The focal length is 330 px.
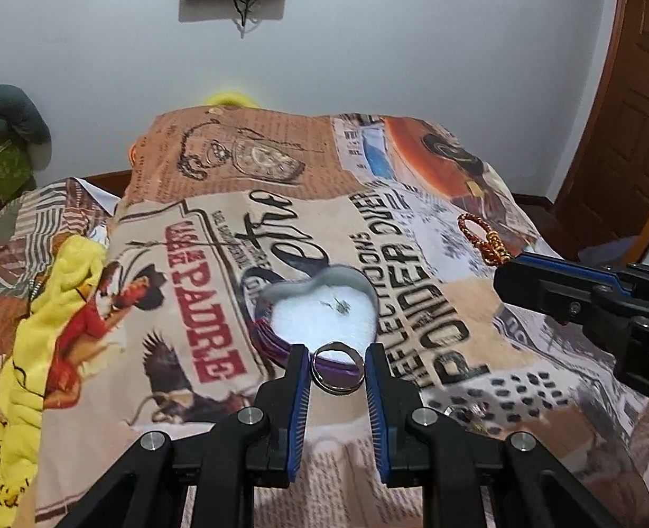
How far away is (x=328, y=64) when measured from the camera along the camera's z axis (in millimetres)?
1180

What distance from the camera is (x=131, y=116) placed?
3.661ft

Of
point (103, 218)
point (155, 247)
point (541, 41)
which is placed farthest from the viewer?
point (541, 41)

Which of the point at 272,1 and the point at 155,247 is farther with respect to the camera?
the point at 272,1

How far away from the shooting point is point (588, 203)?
1.513 meters

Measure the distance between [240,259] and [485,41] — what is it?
161.8 centimetres

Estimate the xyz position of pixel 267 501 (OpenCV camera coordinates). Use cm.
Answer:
(-3.6, 14.1, 15.4)

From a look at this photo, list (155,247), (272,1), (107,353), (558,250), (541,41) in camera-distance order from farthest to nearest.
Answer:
1. (558,250)
2. (541,41)
3. (272,1)
4. (155,247)
5. (107,353)

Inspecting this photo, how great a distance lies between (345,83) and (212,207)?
1.117 m

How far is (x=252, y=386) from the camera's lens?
0.738ft

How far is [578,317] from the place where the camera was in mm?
89

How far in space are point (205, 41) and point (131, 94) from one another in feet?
1.243

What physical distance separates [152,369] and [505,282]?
0.240 m

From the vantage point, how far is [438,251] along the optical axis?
353mm

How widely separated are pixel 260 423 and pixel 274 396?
1.6 centimetres

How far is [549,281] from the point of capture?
103mm

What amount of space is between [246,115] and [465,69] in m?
1.212

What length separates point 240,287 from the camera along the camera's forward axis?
0.289 meters

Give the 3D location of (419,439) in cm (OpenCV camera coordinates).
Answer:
(2.4, 4.4, 7.0)

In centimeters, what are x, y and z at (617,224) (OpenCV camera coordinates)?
(168.2, -24.8, 129.6)

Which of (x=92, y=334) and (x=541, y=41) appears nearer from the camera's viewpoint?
(x=92, y=334)

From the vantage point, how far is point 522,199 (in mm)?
1884

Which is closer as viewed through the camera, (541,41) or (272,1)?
(272,1)
